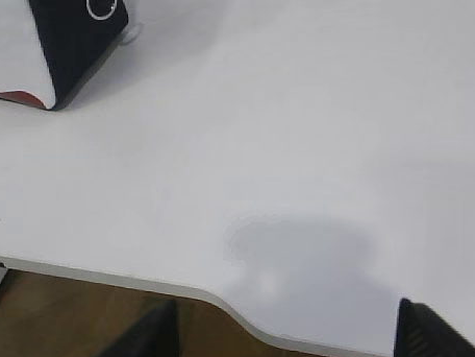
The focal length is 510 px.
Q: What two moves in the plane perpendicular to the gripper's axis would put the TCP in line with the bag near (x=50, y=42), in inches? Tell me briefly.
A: Move the gripper 6.9 inches left and 1.6 inches up.
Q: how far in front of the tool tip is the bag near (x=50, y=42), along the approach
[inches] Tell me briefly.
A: 12.9 inches ahead.
